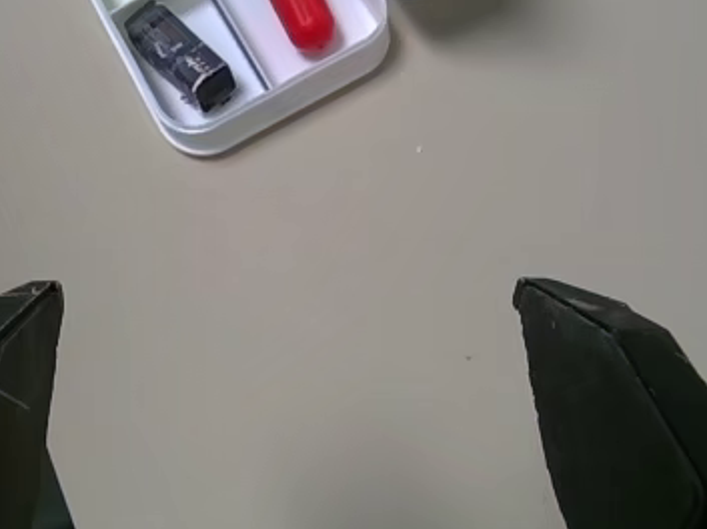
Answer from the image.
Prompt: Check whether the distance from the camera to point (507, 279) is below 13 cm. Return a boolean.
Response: False

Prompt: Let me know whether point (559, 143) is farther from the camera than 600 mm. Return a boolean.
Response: False

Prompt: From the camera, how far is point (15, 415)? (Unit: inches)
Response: The depth is 3.7 in.

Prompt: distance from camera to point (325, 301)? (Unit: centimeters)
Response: The camera is 24.6 cm from point (325, 301).

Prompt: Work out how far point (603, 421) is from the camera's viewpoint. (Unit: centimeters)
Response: Roughly 10.2 cm from the viewpoint.

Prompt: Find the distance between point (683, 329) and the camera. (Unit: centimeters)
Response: Maybe 24.0 cm.

